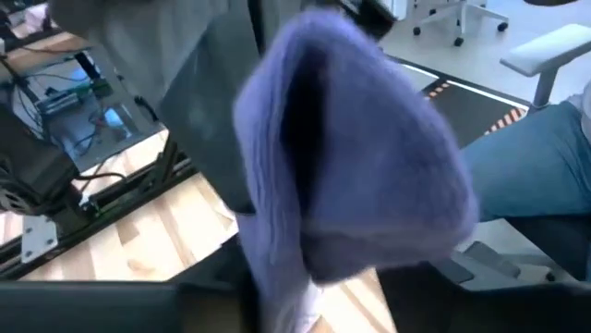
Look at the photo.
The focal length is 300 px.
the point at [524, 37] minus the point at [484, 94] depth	0.35 m
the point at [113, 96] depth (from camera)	2.36 m
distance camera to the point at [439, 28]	2.39 m
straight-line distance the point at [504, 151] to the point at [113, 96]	2.63 m
